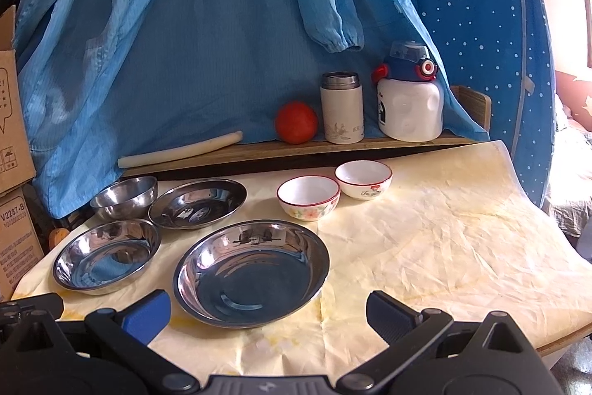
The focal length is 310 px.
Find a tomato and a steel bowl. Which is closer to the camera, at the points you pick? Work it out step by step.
Tomato: pixel (295, 122), depth ≈ 46.9 cm
Steel bowl: pixel (249, 274), depth ≈ 33.6 cm
Comparison: 33.6 < 46.9
Closer to the camera: steel bowl
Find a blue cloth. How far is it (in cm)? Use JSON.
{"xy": [151, 41], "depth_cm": 44.2}
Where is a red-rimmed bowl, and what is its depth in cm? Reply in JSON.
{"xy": [350, 173], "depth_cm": 47.3}
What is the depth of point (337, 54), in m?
0.432
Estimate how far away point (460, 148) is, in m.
0.435
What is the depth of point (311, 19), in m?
0.359
